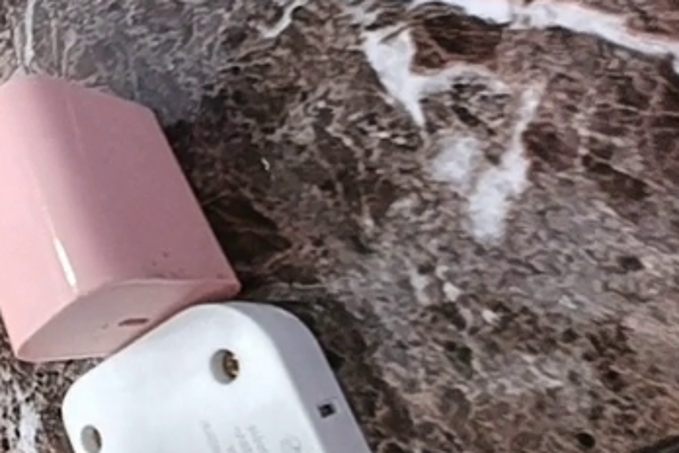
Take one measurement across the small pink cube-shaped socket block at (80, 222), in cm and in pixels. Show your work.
Physical size ≈ 4.9 cm
Endpoints: (14, 81), (135, 337)
Size in pixels = √((135 - 14)² + (337 - 81)²) = 283 px
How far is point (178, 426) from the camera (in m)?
0.11
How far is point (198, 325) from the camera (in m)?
0.11
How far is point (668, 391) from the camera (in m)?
0.09
